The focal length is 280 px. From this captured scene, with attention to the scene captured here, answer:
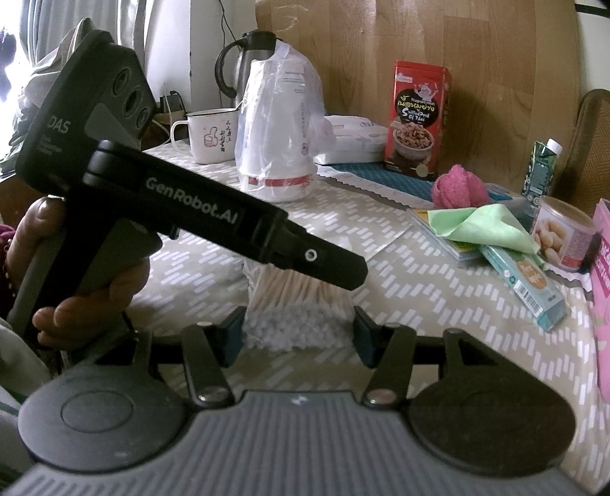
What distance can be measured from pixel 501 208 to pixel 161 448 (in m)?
0.283

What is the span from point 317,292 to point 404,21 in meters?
0.557

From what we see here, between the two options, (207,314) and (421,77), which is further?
(421,77)

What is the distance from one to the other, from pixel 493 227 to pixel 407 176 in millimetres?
236

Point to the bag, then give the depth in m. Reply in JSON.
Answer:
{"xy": [289, 298], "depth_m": 0.126}

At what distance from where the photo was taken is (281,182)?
28.7cm

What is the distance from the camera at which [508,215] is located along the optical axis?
0.206 metres

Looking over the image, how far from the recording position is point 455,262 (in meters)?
0.207

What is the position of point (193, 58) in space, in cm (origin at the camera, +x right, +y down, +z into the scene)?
(-29.4, -52.8, 63.3)

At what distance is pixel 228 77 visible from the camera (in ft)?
1.883

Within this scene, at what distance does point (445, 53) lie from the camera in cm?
37.3

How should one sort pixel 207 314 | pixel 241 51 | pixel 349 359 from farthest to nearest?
pixel 241 51 > pixel 207 314 > pixel 349 359

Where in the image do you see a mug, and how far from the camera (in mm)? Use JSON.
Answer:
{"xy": [207, 133], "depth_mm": 405}

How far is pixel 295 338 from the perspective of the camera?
0.123 m

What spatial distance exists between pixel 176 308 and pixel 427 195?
0.319 meters

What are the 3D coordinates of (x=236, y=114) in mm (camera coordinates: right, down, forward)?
(-99, -210, 413)

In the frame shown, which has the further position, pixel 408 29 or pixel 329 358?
pixel 408 29

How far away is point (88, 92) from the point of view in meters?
0.084

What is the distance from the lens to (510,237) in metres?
0.184
